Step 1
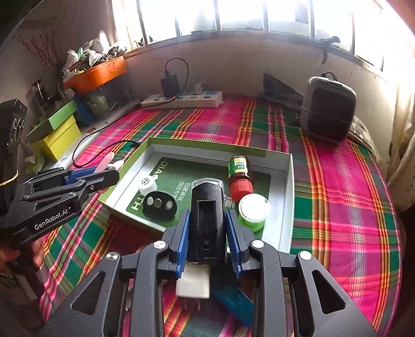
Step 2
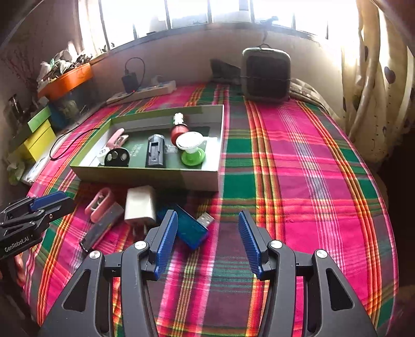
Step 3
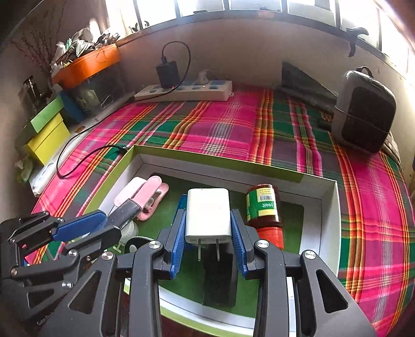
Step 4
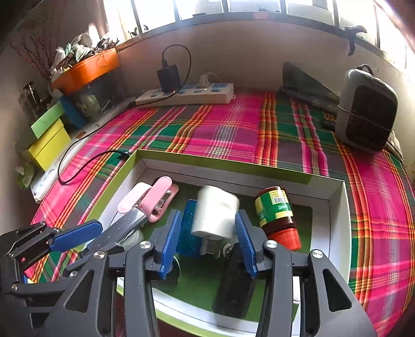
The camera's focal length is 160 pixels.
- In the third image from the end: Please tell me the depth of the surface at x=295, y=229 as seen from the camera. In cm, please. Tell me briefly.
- Depth: 13.6 cm.
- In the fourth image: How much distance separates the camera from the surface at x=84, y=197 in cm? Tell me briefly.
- Approximately 19.9 cm.
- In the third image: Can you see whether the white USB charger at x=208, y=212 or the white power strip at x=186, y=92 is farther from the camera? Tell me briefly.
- The white power strip is the more distant one.
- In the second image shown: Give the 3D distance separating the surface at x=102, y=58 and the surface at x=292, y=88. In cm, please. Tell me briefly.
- Just about 71.5 cm.
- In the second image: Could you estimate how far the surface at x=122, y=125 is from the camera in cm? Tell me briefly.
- Roughly 29.4 cm from the viewpoint.
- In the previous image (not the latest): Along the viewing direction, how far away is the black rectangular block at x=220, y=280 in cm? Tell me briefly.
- 11.4 cm from the camera.
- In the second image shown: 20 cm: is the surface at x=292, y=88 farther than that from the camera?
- yes
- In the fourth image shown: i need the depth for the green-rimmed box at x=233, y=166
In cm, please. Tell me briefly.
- Close to 15.3 cm.
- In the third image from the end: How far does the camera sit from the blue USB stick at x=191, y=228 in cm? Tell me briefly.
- Maybe 13.9 cm.
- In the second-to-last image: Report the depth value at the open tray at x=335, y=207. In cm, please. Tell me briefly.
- It's 10.7 cm away.
